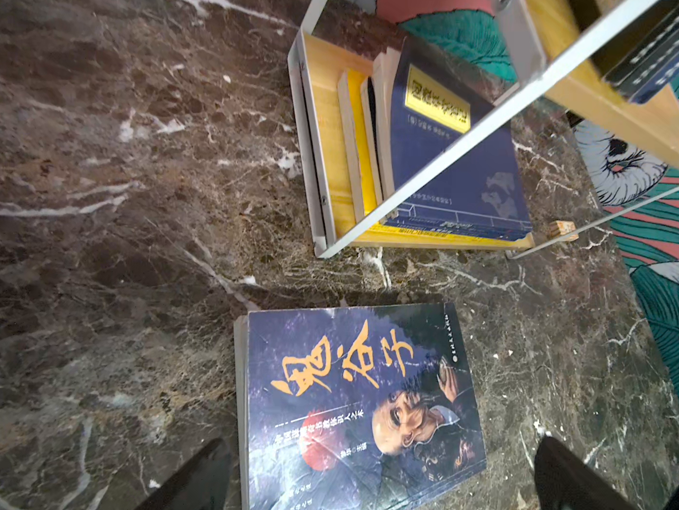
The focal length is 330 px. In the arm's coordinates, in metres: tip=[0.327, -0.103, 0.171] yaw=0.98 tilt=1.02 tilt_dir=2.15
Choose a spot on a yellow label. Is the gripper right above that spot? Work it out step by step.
Yellow label: pixel (433, 101)
Where the gripper would land: (255, 446)
Offset right in the picture ≈ 0.095 m
Offset up in the picture ≈ 0.253 m
Picture right, in the arm's axes = (cos(yaw), sin(yaw)) = (cos(0.98), sin(0.98)) = (0.557, 0.830)
Picture up, in the arm's axes = (-sin(yaw), cos(yaw)) = (-0.830, 0.557)
Move = offset right · picture right + offset up · picture up = 0.095 · (0.557, 0.830) + 0.253 · (-0.830, 0.557) = (-0.157, 0.220) m
Target = tip + move = (0.327, -0.103) + (-0.157, 0.220) = (0.170, 0.117) m
Length of the move = √((-0.157)² + 0.220²) = 0.270 m
Lined up (within 0.02 m)? 0.270 ≥ 0.02, so no
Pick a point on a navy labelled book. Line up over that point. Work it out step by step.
Navy labelled book: pixel (361, 438)
Where the gripper would land: (255, 446)
Offset right in the picture ≈ 0.079 m
Offset up in the picture ≈ 0.002 m
Picture right, in the arm's axes = (cos(yaw), sin(yaw)) = (cos(0.98), sin(0.98)) = (0.557, 0.830)
Picture up, in the arm's axes = (-sin(yaw), cos(yaw)) = (-0.830, 0.557)
Move = offset right · picture right + offset up · picture up = 0.079 · (0.557, 0.830) + 0.002 · (-0.830, 0.557) = (0.042, 0.067) m
Target = tip + move = (0.327, -0.103) + (0.042, 0.067) = (0.369, -0.036) m
Length of the move = √(0.042² + 0.067²) = 0.079 m
Lined up to begin with (within 0.02 m)? 0.079 ≥ 0.02, so no
